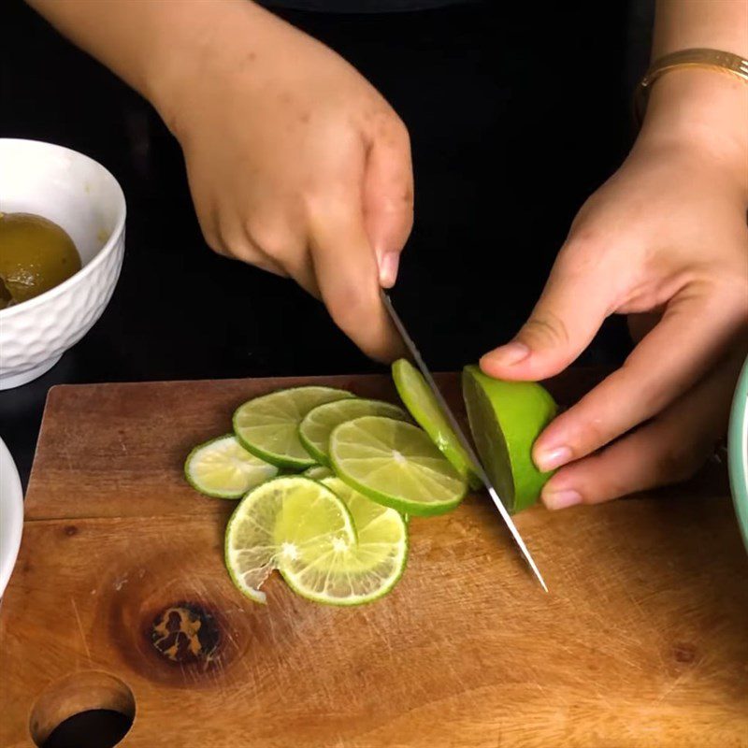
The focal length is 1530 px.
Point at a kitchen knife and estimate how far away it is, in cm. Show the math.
Location: (460, 437)
Opposite edges: (381, 294), (547, 591)
Size in the image = √((547 − 381)² + (591 − 294)²) = 340 px
Actual size ≈ 12.5 cm
Distance = focal length × actual size / size in the image = 1530 × 12.5 / 340 = 56.2 cm
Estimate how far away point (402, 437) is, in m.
0.58
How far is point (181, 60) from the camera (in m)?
0.56
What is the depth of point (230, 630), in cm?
54.2
